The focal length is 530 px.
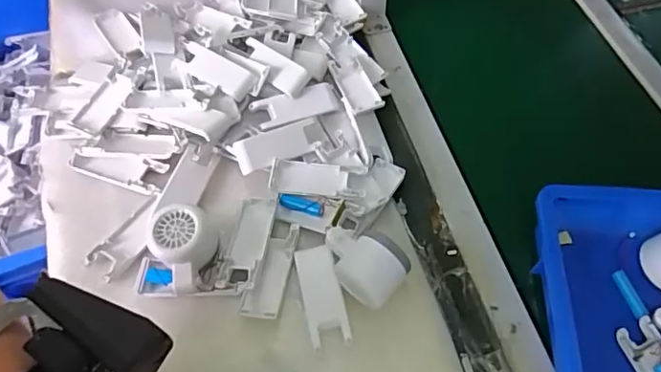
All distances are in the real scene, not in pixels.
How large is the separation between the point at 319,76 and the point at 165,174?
22.1cm

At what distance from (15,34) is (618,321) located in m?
0.975

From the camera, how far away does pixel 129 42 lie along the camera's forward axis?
2.317 feet

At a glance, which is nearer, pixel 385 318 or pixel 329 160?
pixel 385 318

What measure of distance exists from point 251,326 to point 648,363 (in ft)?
1.234

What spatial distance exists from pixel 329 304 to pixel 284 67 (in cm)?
28.1

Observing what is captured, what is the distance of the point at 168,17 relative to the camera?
0.723 m

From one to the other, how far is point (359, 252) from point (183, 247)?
0.539 feet

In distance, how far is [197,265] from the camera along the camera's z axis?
532 millimetres

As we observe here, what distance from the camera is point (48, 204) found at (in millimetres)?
605

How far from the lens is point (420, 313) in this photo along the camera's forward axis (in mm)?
532

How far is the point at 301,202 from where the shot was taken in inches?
22.67

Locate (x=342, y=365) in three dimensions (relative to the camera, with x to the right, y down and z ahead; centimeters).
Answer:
(1.3, 16.3, 50.7)

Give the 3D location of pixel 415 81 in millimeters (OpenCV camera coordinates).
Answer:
(116, -142, 702)

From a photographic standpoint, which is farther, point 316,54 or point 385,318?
point 316,54

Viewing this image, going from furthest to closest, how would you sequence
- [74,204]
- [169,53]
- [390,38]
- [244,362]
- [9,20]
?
[9,20] → [390,38] → [169,53] → [74,204] → [244,362]

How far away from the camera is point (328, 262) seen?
1.735 feet

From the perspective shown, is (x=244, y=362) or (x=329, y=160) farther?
(x=329, y=160)

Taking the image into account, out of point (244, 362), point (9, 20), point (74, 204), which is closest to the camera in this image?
point (244, 362)

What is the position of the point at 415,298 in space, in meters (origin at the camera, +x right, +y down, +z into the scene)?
(0.086, 0.111, 0.539)

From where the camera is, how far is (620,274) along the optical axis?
53.6 centimetres

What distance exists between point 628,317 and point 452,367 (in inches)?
7.30

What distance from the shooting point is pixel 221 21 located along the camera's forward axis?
709 mm
